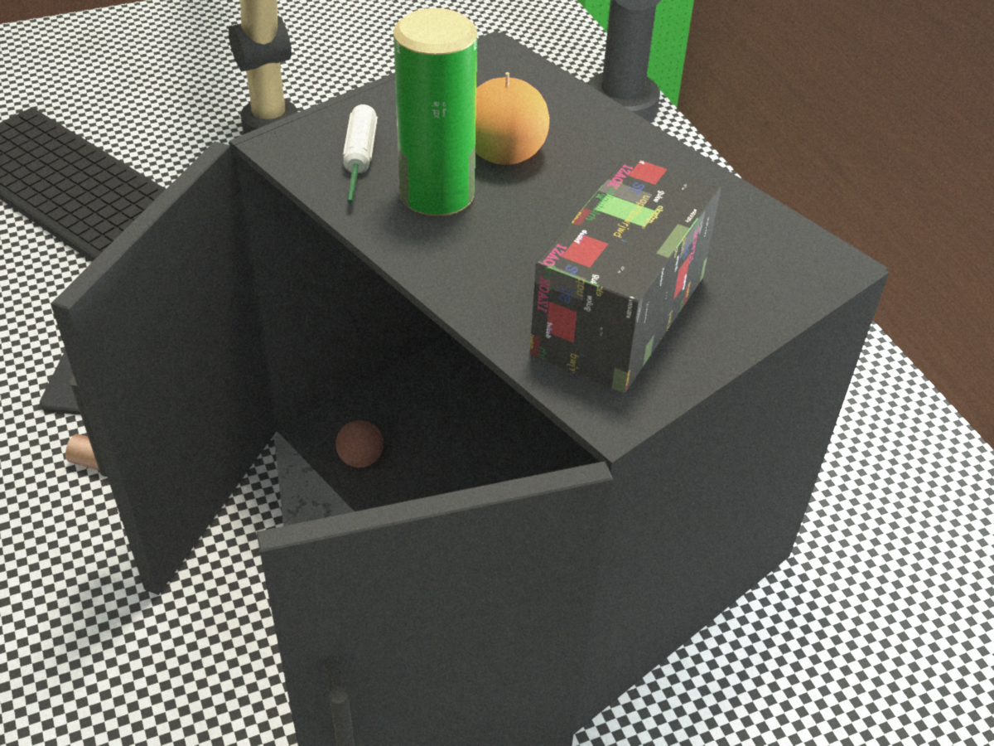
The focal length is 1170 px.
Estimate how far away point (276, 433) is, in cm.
110.4
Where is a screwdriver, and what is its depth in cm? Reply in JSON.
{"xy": [359, 144], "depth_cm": 84.5}
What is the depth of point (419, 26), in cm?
73.8
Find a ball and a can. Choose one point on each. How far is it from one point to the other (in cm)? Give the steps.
Ball: at (359, 443), depth ≈ 103.9 cm
Can: at (436, 110), depth ≈ 75.3 cm
Difference across the image ≈ 24.6 cm
Depth difference = 103.9 - 75.3 = 28.6 cm
Straight-line distance = sqrt(difference across the image^2 + depth difference^2) = sqrt(24.6^2 + 28.6^2) = 37.7 cm
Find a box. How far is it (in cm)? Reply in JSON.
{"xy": [622, 272], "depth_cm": 66.7}
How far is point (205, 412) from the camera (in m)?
0.96
